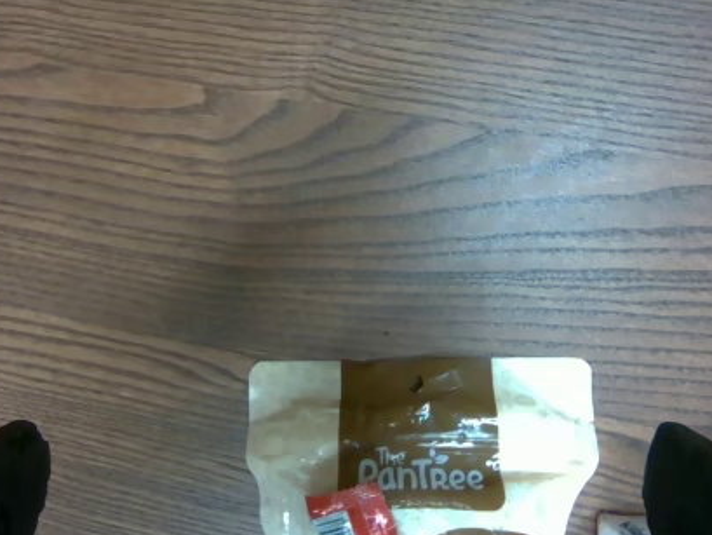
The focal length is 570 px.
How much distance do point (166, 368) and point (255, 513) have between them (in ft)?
0.273

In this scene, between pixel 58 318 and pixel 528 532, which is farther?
pixel 58 318

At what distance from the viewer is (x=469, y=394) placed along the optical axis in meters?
0.257

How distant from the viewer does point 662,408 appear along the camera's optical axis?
25.8 cm

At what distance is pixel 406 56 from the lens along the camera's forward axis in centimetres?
25.4

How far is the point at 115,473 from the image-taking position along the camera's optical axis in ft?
0.927

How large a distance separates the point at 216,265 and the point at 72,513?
0.492ft

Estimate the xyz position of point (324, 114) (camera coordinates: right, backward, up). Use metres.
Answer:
(-0.015, -0.259, 0.071)

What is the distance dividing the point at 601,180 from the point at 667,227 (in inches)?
1.39

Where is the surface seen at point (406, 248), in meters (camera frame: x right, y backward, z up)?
(0.023, -0.261, 0.009)

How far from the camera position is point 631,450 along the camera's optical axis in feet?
0.855

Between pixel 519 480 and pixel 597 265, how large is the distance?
3.92 inches

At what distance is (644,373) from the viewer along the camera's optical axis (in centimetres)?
25.7

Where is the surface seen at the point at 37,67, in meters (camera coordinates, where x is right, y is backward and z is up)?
(-0.156, -0.268, 0.098)

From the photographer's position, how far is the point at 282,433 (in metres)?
0.260

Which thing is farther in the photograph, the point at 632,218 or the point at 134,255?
the point at 134,255

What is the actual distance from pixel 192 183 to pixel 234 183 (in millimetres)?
21

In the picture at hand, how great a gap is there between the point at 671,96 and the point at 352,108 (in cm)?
13.9

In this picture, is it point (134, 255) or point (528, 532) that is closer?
point (528, 532)

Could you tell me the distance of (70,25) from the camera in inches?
10.44

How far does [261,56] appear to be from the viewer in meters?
0.259
